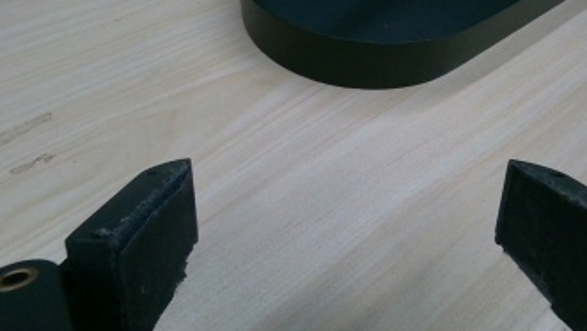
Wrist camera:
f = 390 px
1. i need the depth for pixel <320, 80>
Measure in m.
About 0.204 m.
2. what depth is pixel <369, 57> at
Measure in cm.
About 18.4 cm.
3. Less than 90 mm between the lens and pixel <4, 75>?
No.
